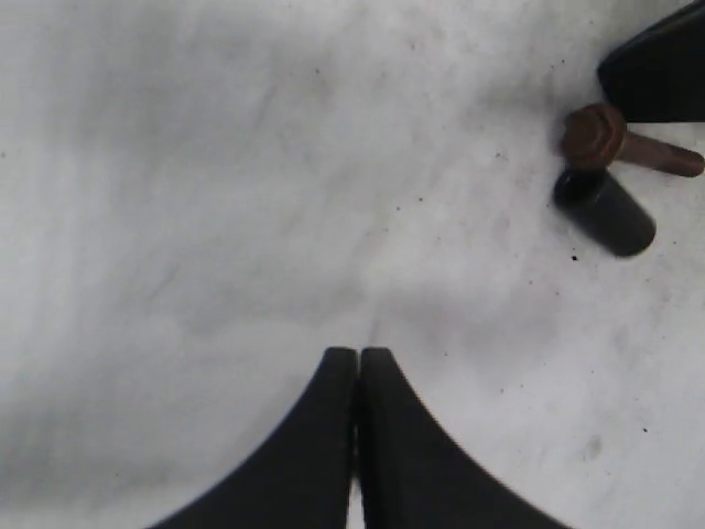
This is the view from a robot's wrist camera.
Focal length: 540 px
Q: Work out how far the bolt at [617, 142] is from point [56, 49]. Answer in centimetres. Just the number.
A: 15.1
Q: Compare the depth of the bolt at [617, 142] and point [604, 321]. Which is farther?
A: point [604, 321]
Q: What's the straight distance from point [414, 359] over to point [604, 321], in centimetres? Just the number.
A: 8.5
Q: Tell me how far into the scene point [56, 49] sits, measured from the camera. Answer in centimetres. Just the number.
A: 10.4
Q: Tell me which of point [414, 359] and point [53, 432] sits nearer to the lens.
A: point [53, 432]
